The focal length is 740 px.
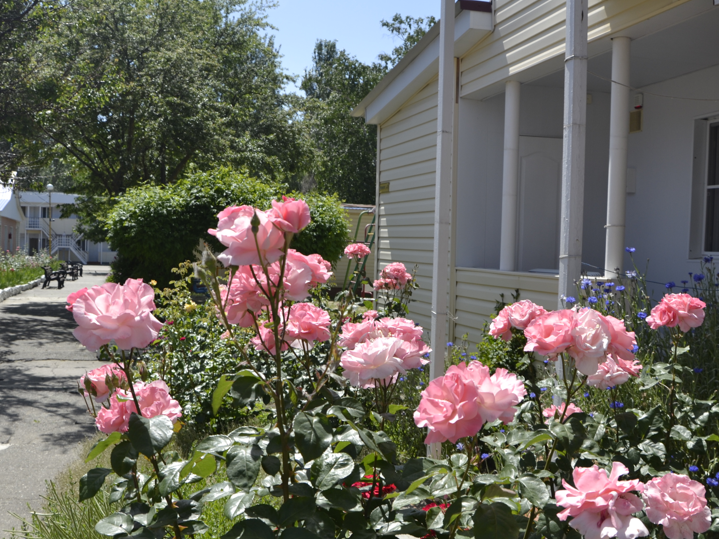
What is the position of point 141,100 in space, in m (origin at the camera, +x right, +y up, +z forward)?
(-5.70, 4.41, 19.46)

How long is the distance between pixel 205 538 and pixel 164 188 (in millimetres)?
13244

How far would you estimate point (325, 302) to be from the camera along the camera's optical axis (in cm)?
312

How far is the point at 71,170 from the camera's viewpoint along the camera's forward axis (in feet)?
83.7

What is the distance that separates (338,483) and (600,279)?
404 centimetres

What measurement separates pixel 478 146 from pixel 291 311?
701 cm

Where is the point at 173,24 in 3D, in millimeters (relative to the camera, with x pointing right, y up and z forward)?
(-5378, 7037, 21580)

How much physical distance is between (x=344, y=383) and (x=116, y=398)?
2.19 metres

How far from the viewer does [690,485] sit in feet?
5.76

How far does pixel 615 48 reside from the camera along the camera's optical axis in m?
6.34

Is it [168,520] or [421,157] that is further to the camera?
[421,157]

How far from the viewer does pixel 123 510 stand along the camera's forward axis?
2.79 m

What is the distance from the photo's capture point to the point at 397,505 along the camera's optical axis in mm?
1669

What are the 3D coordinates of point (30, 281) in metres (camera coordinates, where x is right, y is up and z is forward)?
(-12.04, -0.43, 26.87)

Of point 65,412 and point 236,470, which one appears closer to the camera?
point 236,470

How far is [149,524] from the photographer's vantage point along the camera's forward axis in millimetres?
1746

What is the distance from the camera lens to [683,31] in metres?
6.05

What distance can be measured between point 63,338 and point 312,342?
1288 cm

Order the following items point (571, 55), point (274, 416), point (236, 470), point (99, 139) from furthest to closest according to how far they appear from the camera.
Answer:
point (99, 139) > point (571, 55) > point (274, 416) > point (236, 470)

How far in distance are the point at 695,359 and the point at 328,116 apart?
31.5 meters

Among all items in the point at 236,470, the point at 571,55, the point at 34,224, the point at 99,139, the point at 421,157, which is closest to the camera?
the point at 236,470

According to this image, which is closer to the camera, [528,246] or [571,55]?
[571,55]

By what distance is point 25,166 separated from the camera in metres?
20.2
